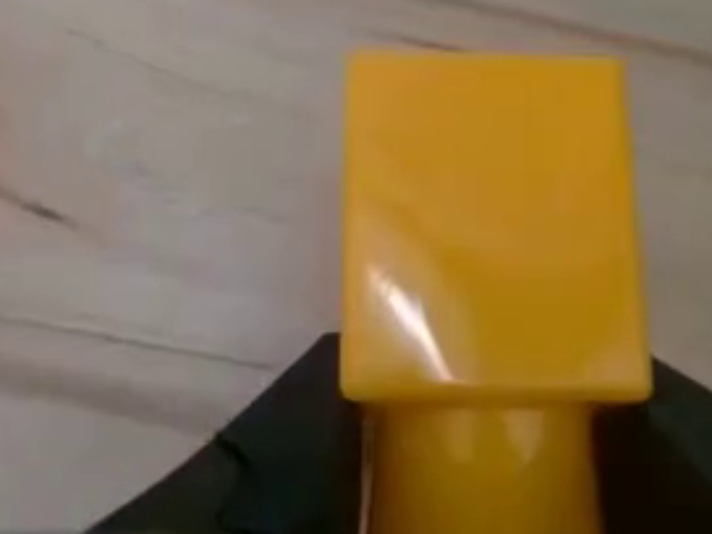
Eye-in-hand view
the surface at <257, 140> → the small yellow brick at <496, 249> length (millimetres):
47
the surface at <469, 124>-the surface at <255, 35> closer to camera:
surface at <469, 124>
range the surface at <579, 236> to the surface at <255, 35> (millimetres):
62
3D dist the surface at <469, 124> to the surface at <477, 302> (millimetres):
20
3D distance between the surface at <357, 100> and the surface at <365, 338> (millimetres):
27
the small yellow brick at <496, 249> depth from viewpoint (millimetres):
90
measured depth of the surface at <257, 140> (millimetres):
123
the surface at <365, 338> distance from lens (millimetres):
89
